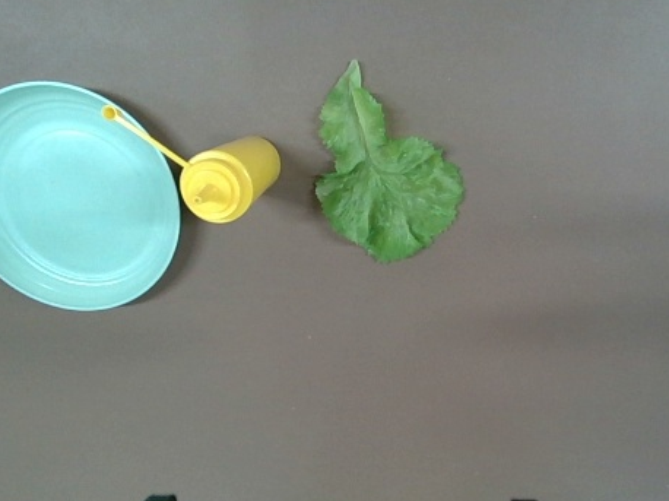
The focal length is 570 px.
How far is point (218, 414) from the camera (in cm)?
58.8
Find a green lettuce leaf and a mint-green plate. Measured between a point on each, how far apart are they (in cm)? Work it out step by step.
Green lettuce leaf: at (390, 194), depth ~ 50.1 cm
Mint-green plate: at (66, 202), depth ~ 50.6 cm
Difference across the image ~ 29.3 cm
Depth difference = 50.6 - 50.1 = 0.5 cm
Straight-line distance = sqrt(difference across the image**2 + depth difference**2) = sqrt(29.3**2 + 0.5**2) = 29.3 cm
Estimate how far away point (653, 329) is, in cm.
55.5
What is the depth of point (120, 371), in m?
0.57
